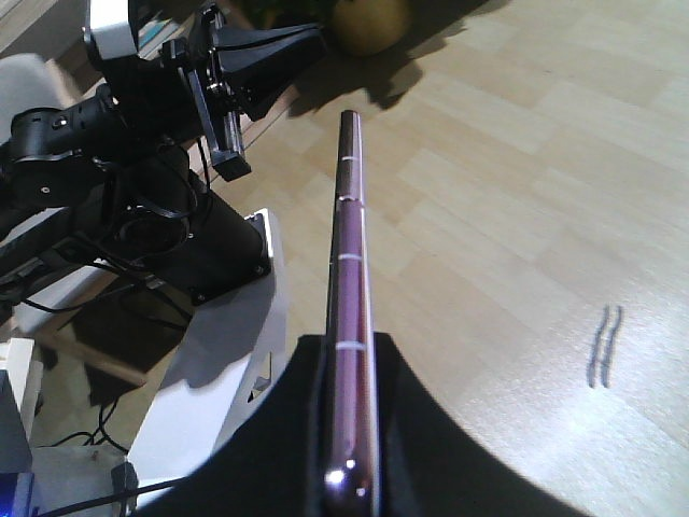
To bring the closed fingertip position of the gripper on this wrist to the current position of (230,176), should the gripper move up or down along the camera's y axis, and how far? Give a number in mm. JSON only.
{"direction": "up", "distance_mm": 70}

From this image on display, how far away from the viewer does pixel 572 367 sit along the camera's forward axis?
1117mm

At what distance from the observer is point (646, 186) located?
4.187ft

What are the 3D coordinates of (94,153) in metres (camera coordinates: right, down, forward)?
(-0.177, -0.062, 0.374)

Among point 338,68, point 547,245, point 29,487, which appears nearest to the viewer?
point 29,487

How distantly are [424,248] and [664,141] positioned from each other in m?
0.632

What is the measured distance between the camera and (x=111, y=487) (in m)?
0.472

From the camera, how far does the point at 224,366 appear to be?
0.512m

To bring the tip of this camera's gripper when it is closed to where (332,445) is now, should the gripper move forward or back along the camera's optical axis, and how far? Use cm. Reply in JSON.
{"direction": "back", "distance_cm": 3.7}

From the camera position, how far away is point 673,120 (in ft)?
4.391

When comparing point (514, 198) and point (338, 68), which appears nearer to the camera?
point (514, 198)

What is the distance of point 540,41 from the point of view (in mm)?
1638

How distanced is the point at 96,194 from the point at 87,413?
1395mm

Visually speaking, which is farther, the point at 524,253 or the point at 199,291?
the point at 524,253

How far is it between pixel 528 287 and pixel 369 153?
0.500 meters

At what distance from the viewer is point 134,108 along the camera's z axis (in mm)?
352

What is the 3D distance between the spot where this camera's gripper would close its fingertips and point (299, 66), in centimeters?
26.4

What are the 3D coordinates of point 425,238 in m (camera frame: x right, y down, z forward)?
(0.205, -0.009, 1.404)

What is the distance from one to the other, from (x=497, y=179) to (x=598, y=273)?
358mm

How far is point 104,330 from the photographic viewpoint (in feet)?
5.677

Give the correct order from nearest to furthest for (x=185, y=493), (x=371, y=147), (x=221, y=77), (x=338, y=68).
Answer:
(x=185, y=493) < (x=221, y=77) < (x=371, y=147) < (x=338, y=68)

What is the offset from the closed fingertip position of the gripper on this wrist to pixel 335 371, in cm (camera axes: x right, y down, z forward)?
(-0.3, -0.5, -1.8)

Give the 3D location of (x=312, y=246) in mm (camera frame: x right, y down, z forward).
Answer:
(-102, 12, 1547)

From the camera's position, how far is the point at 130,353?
1626mm

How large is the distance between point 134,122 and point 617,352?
1.063 meters

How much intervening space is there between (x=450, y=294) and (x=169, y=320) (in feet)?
2.890

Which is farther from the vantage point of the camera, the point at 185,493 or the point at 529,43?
the point at 529,43
